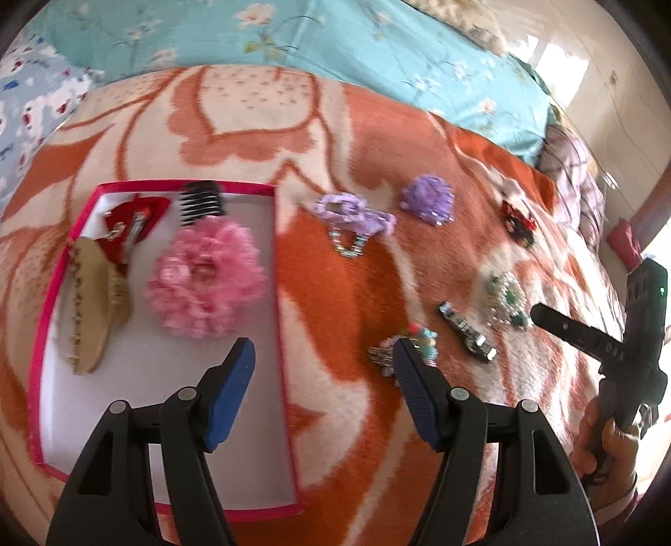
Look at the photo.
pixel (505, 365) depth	22.0 centimetres
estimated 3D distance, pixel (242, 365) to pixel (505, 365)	27.2 centimetres
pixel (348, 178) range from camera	35.2 centimetres
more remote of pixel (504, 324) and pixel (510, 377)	Pixel (504, 324)
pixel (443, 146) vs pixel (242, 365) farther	Pixel (443, 146)
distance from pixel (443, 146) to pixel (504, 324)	38.2 centimetres
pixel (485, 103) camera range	45.7 centimetres
